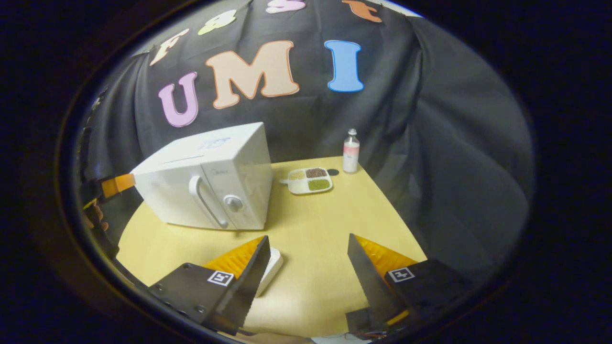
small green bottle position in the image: not in frame
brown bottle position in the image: can't see any brown bottle
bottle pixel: (350, 151)
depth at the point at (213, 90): 46.4 cm
